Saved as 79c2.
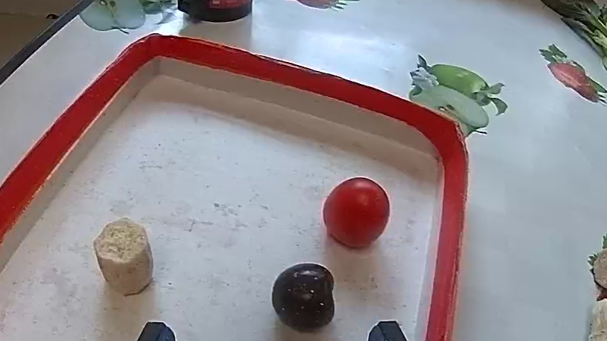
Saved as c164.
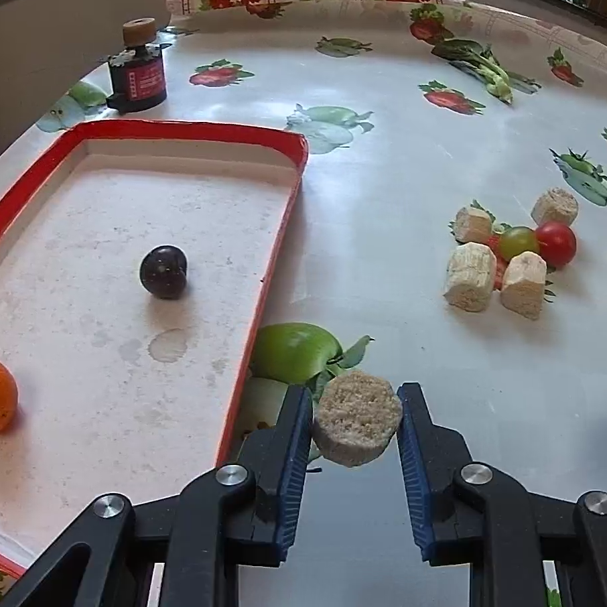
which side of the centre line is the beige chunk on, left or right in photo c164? right
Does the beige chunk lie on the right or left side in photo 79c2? left
